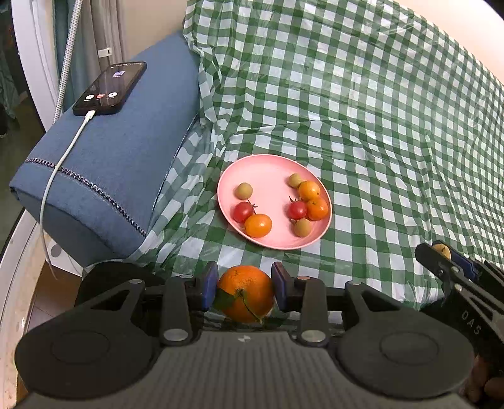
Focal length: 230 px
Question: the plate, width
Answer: 19.7 cm

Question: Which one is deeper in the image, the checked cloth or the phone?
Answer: the checked cloth

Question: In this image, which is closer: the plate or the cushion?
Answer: the cushion

